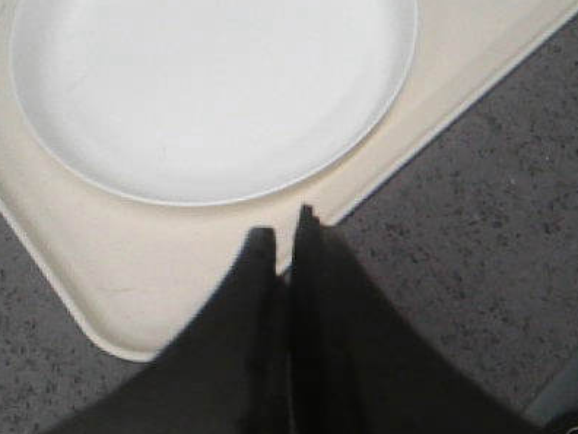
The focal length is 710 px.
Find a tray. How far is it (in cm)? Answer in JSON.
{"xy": [132, 265], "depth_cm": 29.0}
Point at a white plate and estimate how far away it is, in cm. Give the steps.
Pixel: (213, 38)
Endpoints: (12, 37), (415, 37)
Size in pixels = 415 - 12 = 403 px
Actual size ≈ 18.4 cm
Distance = focal length × actual size / size in pixels = 710 × 18.4 / 403 = 32.4 cm
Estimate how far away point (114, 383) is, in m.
0.268
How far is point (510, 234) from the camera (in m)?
0.284
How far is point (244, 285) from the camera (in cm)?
9.9
